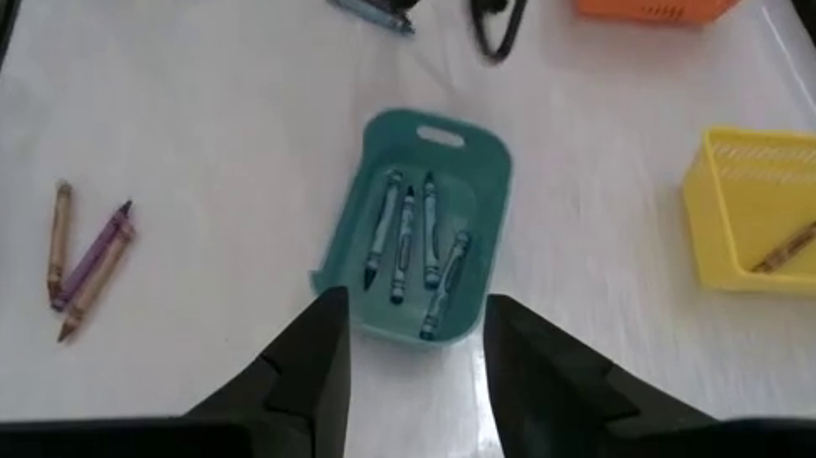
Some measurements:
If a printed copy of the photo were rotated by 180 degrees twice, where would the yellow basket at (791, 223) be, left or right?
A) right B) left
A
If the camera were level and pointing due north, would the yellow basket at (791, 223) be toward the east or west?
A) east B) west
A
